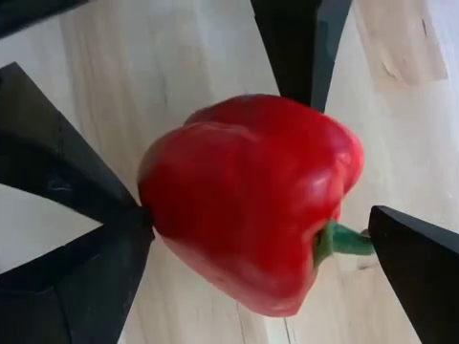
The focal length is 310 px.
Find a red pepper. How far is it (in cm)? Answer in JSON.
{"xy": [251, 173], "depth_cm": 8.8}
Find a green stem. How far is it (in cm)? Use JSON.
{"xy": [338, 239], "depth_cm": 9.8}
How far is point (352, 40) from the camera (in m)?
0.175
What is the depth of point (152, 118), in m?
0.170
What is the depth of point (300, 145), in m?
0.089
